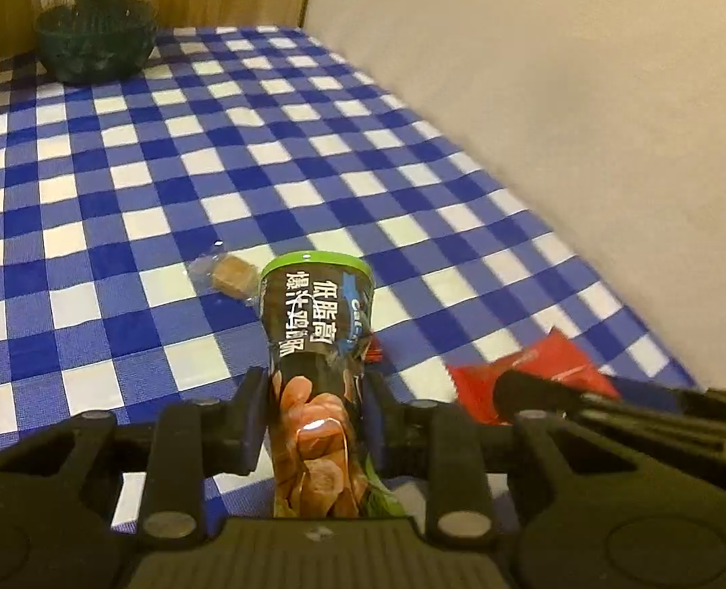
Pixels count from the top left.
pixel x=71, y=467 observed depth (inches)	2.7
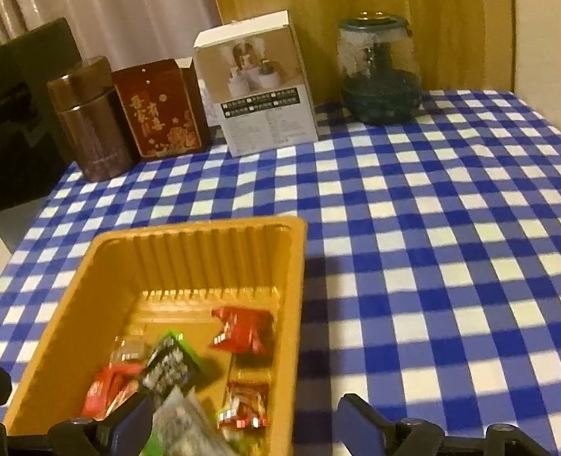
pixel x=502, y=108 observed depth (inches)	24.4
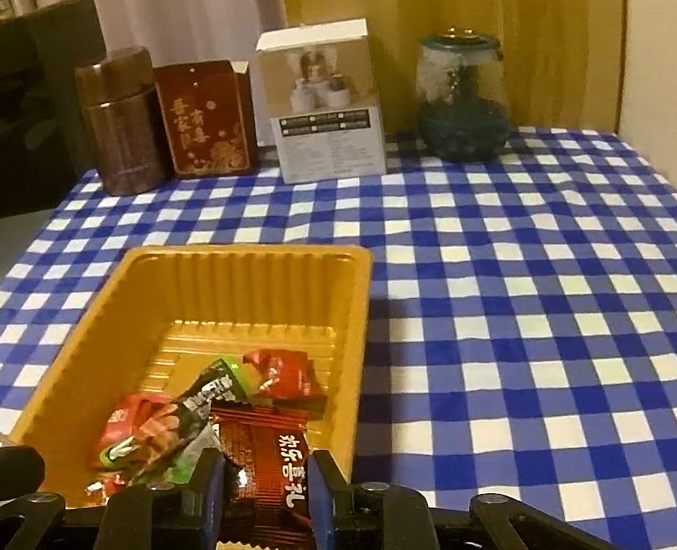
pixel x=606, y=103 observed depth (inches)	29.3
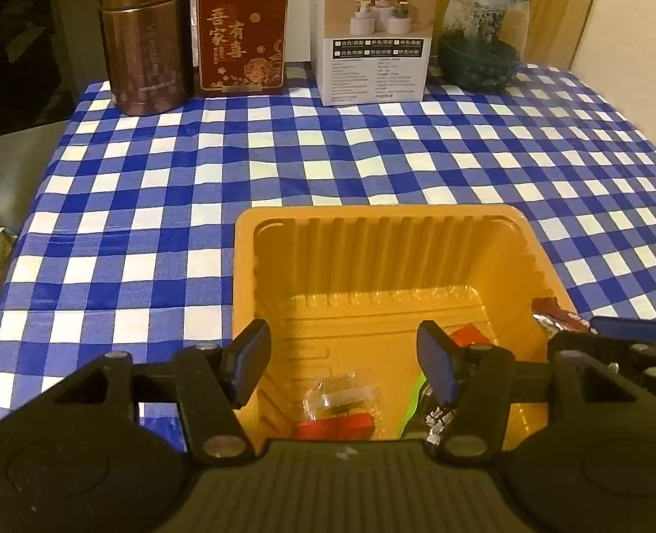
pixel x=490, y=161 observed depth (inches)	16.6
